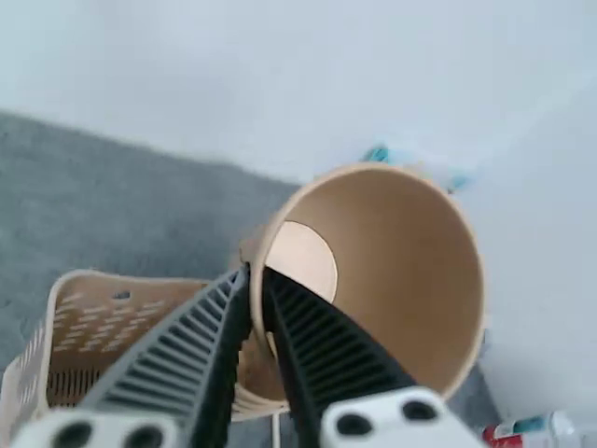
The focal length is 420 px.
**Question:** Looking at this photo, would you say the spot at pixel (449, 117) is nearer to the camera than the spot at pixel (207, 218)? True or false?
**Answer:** false

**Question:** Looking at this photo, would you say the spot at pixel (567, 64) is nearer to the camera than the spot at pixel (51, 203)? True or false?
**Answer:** false

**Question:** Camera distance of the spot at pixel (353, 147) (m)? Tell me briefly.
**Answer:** The z-distance from the camera to the spot at pixel (353, 147) is 0.616 m.

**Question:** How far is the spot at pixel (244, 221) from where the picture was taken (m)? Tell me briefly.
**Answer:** The distance between the lens and the spot at pixel (244, 221) is 0.568 m.

